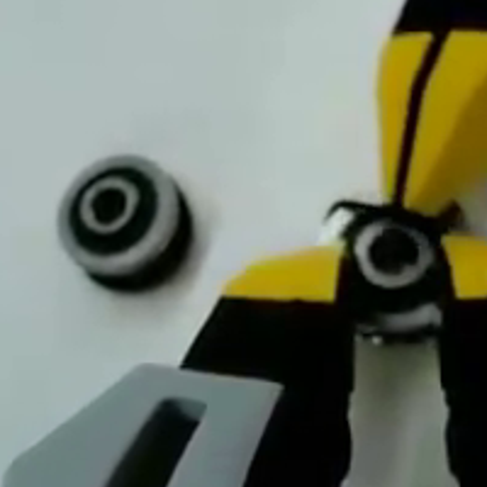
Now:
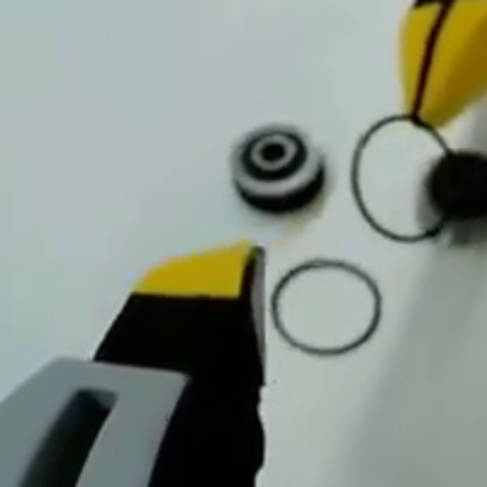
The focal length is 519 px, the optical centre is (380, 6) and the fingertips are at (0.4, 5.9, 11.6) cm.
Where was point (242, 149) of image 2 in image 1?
[74, 200]
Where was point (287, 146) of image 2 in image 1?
[129, 194]
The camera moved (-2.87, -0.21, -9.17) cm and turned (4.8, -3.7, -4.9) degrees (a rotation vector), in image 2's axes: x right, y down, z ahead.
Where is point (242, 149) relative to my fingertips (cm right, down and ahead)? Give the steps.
Same point in image 1: (74, 200)
Lens distortion: too large to triangulate
Depth ≈ 22.7 cm
Right of the camera ≈ -6.4 cm
Down from the camera ≈ 6.6 cm
Offset = (right, down, depth) - fingertips = (-6.4, 6.6, 22.7) - (0.4, 5.9, 11.6) = (-6.8, 0.7, 11.1) cm
If I closed now, would that point be between the fingertips? no
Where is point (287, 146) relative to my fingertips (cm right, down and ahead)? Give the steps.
Same point in image 1: (129, 194)
Lens distortion: too large to triangulate
Depth ≈ 22.7 cm
Right of the camera ≈ -4.2 cm
Down from the camera ≈ 6.4 cm
Offset = (right, down, depth) - fingertips = (-4.2, 6.4, 22.7) - (0.4, 5.9, 11.6) = (-4.6, 0.5, 11.1) cm
If I closed now, would that point be between the fingertips? no
